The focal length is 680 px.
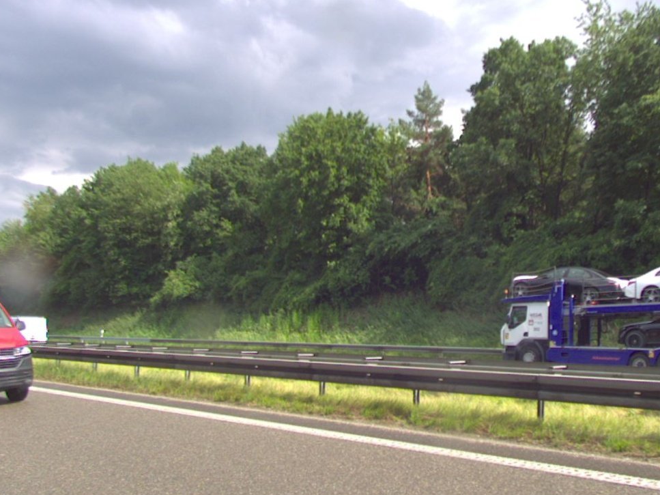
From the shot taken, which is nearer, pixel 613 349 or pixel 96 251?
pixel 613 349

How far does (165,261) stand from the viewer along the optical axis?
67.1 m

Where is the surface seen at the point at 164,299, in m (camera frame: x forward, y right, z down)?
(66.58, -15.69, 4.90)

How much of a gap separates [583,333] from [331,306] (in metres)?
27.7

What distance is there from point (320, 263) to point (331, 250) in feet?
13.2

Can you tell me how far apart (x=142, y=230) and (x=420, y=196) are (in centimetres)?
2901

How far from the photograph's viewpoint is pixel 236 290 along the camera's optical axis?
55739 mm

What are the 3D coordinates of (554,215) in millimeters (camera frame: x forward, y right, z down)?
(43692, 14661, -2071)

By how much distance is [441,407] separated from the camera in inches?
354

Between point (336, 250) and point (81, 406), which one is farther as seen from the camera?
point (336, 250)

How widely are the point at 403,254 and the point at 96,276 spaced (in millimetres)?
38823

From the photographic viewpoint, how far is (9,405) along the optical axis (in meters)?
11.9

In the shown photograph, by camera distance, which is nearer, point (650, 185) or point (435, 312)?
point (650, 185)

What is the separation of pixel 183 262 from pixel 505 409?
61800mm

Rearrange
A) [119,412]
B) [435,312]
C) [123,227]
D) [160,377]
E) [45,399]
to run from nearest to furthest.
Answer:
1. [119,412]
2. [45,399]
3. [160,377]
4. [435,312]
5. [123,227]

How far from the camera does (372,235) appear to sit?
5040cm

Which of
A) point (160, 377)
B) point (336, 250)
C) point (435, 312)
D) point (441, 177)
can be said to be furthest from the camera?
point (441, 177)

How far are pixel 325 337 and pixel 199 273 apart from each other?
71.8 feet

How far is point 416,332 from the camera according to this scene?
4060 centimetres

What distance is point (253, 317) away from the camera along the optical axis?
53.7 m

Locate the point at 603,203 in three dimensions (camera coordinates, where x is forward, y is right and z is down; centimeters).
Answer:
(3645, 1496, -236)

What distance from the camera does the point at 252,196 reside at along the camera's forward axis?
67299mm

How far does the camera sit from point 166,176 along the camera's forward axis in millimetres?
80915
